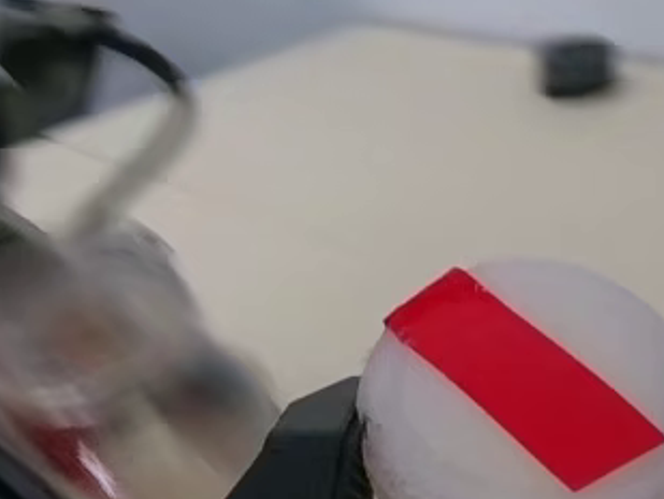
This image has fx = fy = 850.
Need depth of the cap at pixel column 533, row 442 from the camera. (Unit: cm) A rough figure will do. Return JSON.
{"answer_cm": 7}
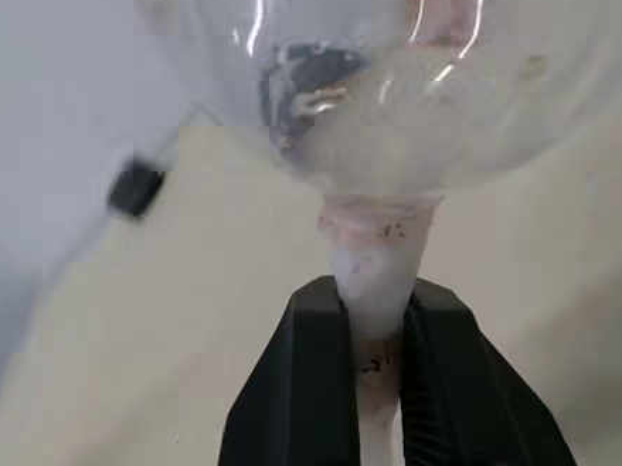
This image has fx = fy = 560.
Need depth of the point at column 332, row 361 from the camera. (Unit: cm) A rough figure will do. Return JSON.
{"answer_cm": 7}
